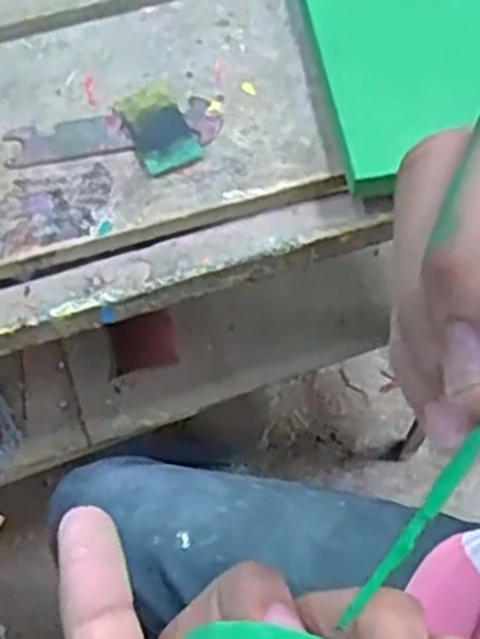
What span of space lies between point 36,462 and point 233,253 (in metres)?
0.339

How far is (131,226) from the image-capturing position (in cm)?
53.9

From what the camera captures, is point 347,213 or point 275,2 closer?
point 347,213

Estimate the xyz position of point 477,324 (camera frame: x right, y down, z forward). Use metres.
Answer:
(0.035, 0.001, 0.127)

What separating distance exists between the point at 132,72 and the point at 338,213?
0.171m

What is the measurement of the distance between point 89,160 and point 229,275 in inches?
4.54

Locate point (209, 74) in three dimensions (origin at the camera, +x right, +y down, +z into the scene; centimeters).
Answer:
(-2.1, -16.2, 59.2)

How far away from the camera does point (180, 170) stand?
1.824ft

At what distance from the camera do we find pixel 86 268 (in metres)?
0.547

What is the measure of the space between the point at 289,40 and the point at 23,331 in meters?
0.265

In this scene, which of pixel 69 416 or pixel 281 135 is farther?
pixel 69 416

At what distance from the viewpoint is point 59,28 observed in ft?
2.034

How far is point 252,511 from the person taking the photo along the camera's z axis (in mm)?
546

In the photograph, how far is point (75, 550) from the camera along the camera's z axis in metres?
0.176

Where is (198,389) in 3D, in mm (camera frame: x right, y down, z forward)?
(-39, 66, 797)

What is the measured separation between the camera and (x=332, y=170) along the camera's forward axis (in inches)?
21.88

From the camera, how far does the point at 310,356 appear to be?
0.810m

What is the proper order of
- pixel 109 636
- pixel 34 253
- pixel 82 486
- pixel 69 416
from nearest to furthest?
pixel 109 636 → pixel 34 253 → pixel 82 486 → pixel 69 416

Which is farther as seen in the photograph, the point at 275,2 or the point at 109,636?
the point at 275,2

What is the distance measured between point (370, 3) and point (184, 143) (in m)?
0.155

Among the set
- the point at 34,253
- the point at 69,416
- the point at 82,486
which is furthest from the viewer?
the point at 69,416

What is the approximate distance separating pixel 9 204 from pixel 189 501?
8.71 inches

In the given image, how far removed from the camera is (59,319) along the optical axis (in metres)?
0.537
